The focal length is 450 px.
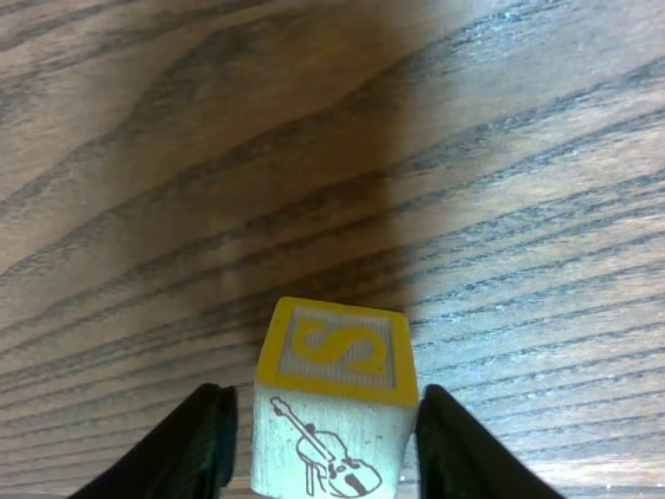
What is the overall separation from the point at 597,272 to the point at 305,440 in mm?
71

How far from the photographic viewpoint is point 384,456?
8.4cm

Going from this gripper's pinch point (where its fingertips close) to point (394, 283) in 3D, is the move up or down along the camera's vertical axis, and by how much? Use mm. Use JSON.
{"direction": "up", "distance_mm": 26}

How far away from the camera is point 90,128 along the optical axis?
0.094 metres

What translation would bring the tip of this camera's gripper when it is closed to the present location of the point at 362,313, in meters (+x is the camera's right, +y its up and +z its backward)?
(0.012, 0.019, -0.008)

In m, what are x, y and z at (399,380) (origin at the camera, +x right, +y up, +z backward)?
(0.013, -0.025, -0.087)

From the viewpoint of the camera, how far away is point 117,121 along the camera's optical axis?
3.66 inches

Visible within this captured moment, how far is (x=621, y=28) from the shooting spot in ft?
0.261

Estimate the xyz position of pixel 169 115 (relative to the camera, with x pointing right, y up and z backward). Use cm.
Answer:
(-3.4, 2.8, -9.2)

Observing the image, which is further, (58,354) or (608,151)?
(58,354)

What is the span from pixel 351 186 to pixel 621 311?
67mm

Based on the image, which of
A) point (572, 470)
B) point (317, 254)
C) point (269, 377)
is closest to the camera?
point (269, 377)

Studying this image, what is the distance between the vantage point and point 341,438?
0.083 m

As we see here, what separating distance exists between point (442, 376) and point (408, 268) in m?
0.032

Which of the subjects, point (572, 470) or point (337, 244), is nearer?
point (337, 244)

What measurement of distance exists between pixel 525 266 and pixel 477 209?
0.018 metres

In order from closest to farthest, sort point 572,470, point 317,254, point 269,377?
point 269,377, point 317,254, point 572,470

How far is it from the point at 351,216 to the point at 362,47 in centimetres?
3.4

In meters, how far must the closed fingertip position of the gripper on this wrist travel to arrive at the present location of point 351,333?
0.019

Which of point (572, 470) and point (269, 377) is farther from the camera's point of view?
point (572, 470)

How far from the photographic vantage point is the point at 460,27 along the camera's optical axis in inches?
3.20

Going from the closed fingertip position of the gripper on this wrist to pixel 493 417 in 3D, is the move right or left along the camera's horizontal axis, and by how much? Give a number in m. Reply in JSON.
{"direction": "right", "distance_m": 0.047}

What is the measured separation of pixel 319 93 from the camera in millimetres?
88

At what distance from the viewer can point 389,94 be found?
87 millimetres

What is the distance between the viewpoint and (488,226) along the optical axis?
0.318ft

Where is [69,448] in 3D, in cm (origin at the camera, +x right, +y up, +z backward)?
(-8.4, -6.4, -13.9)

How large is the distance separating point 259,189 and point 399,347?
0.147 ft
